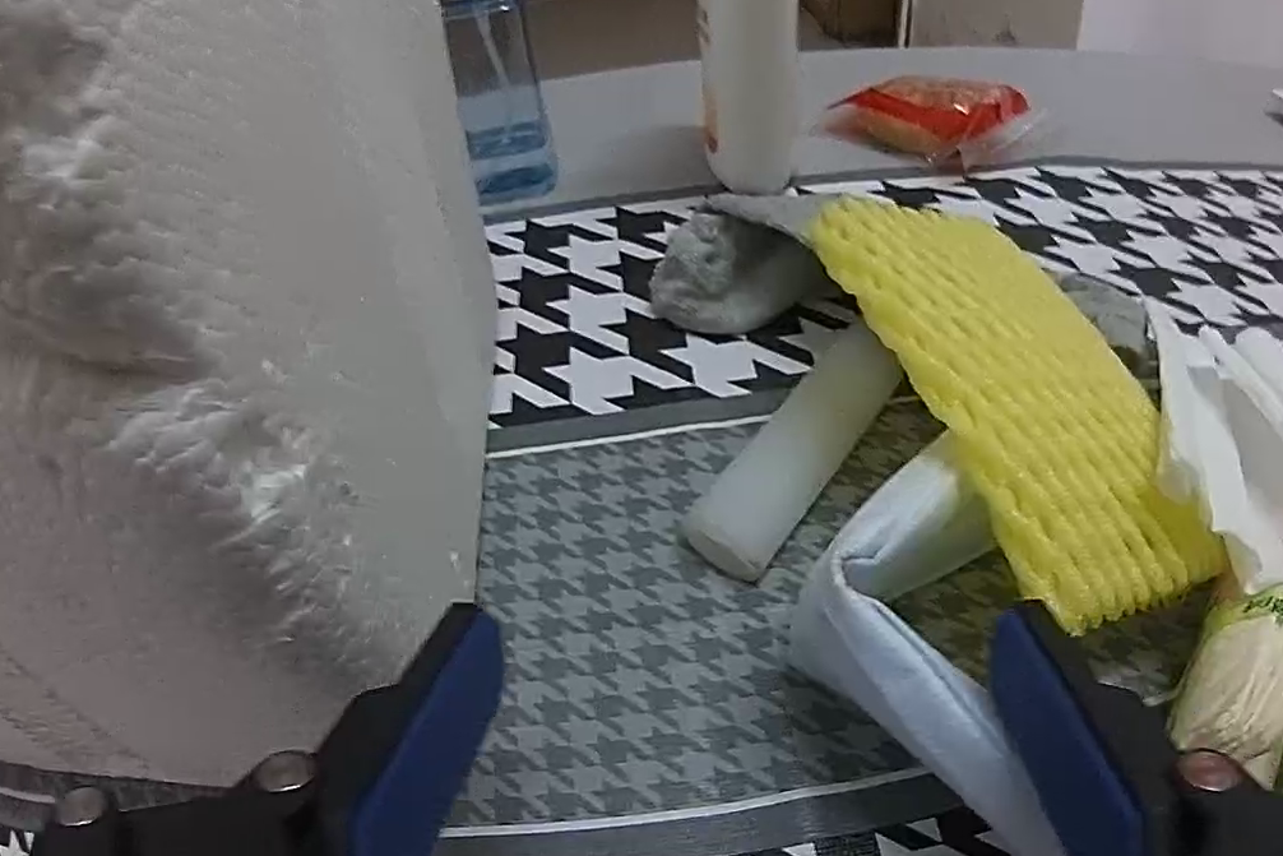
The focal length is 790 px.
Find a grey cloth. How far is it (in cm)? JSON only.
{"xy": [727, 280], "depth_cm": 24.3}
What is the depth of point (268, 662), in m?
0.10
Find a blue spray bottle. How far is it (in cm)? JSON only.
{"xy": [498, 88], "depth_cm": 28.5}
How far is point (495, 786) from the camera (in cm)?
14.2
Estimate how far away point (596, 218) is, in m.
0.30
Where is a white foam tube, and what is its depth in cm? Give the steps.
Location: (804, 458)
Edge pixels: (762, 426), (832, 479)
Size in the image = sqrt((832 - 762)**2 + (479 - 426)**2) = 88 px
True size ~ 2.2 cm
Depth = focal length * true size / size in the image = 790 * 2.2 / 88 = 19.8 cm
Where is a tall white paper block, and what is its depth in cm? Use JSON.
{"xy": [102, 305], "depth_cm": 5.8}
